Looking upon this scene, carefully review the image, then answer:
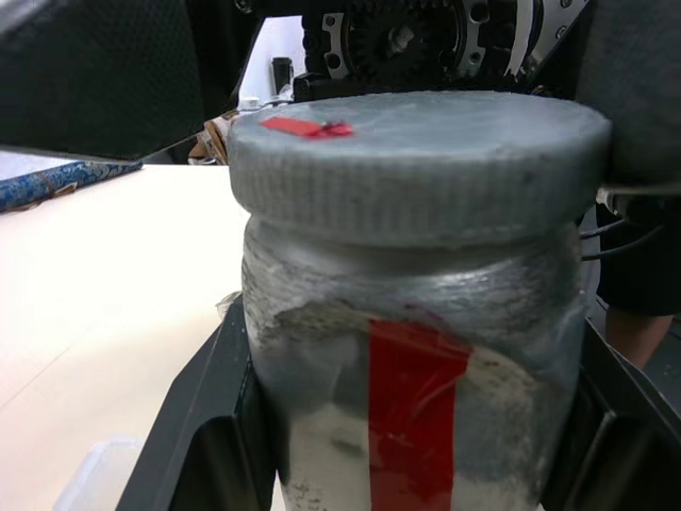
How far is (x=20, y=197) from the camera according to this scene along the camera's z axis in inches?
25.87

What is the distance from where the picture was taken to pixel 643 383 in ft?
0.202

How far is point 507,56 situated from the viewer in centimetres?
10.6

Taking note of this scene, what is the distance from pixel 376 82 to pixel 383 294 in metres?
0.083

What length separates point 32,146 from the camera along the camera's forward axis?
0.064 metres

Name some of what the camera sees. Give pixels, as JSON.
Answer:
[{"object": "jar", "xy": [414, 361]}]

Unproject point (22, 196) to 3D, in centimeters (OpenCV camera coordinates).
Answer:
(-50.5, -9.2, 65.9)

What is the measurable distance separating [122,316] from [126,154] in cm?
34.3

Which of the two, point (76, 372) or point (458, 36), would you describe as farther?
point (76, 372)

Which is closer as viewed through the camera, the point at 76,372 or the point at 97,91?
the point at 97,91

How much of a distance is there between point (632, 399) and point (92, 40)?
0.329 ft

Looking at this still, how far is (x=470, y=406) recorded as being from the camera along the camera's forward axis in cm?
5.6

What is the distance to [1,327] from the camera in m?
0.366

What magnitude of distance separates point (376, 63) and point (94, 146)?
7.6 centimetres

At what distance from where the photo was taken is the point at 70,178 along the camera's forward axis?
0.721 metres

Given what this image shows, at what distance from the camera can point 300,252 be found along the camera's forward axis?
5.6 centimetres

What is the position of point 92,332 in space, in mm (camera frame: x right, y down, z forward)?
(-211, 67, 354)

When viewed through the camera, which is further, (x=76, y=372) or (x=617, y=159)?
(x=76, y=372)
